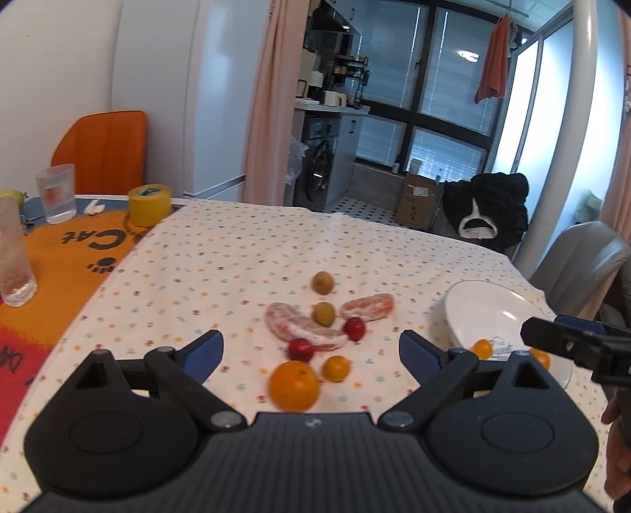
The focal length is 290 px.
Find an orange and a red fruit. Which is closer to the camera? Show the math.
Orange: at (292, 385), depth: about 21.0 cm
Red fruit: at (301, 349), depth: about 25.5 cm
Comparison: 21.0 < 25.5
Answer: orange
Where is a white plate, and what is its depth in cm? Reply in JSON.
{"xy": [487, 310], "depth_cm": 35.7}
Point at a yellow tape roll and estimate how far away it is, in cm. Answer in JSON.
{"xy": [150, 202], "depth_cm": 41.9}
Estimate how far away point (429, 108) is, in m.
2.313
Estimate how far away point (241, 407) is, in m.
0.214
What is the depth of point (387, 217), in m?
2.627
